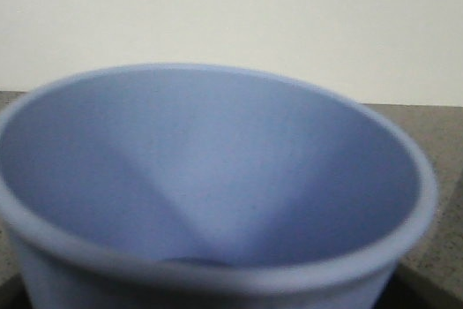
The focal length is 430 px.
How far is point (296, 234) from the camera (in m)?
0.114
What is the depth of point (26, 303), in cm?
9.3
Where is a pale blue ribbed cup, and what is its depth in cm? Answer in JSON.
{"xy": [212, 222], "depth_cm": 12.8}
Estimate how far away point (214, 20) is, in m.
0.348
